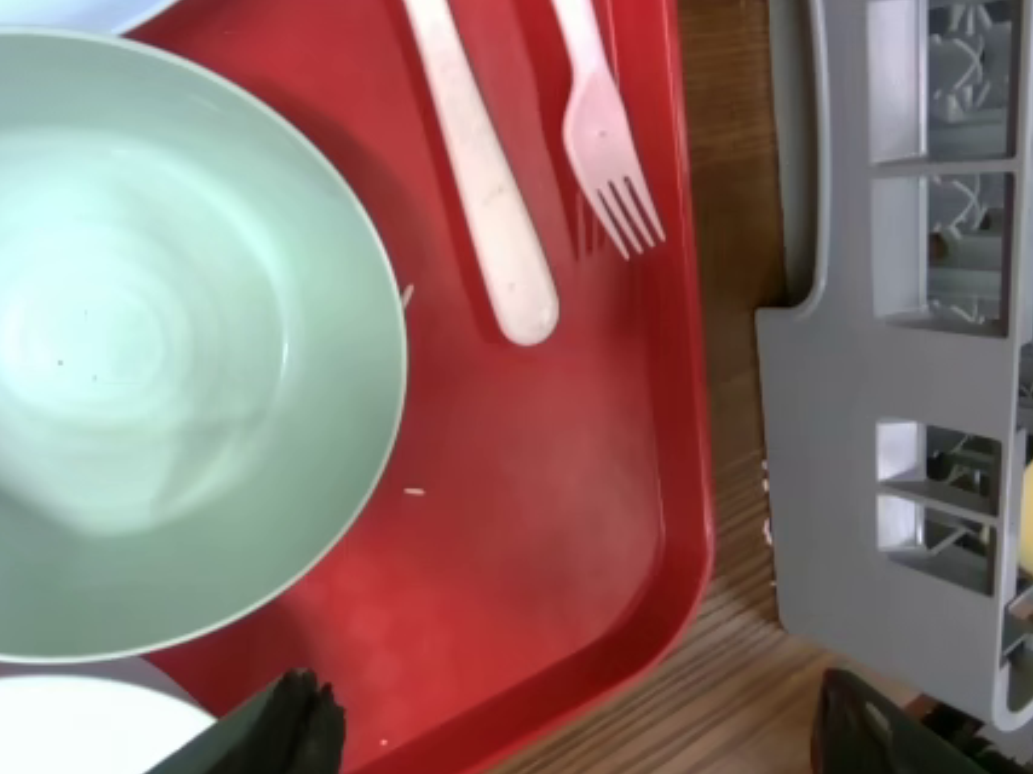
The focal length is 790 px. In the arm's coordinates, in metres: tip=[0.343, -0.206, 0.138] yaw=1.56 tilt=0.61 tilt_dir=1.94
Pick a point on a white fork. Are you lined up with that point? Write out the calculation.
White fork: pixel (601, 141)
Spot straight below the gripper: (313, 472)
Error right in the image ≈ 0.100 m
Error up in the image ≈ 0.085 m
Image right, in the arm's axes = (cos(yaw), sin(yaw)) = (cos(1.56), sin(1.56)) = (0.011, 1.000)
Image up, in the arm's axes = (-sin(yaw), cos(yaw)) = (-1.000, 0.011)
Move = error right × image right + error up × image up = 0.100 × (0.011, 1.000) + 0.085 × (-1.000, 0.011) = (-0.084, 0.101) m
Goal = tip + move = (0.343, -0.206) + (-0.084, 0.101) = (0.259, -0.105) m
Length of the move = √((-0.084)² + 0.101²) = 0.131 m
Lined up (within 0.02 m)? 0.131 ≥ 0.02, so no
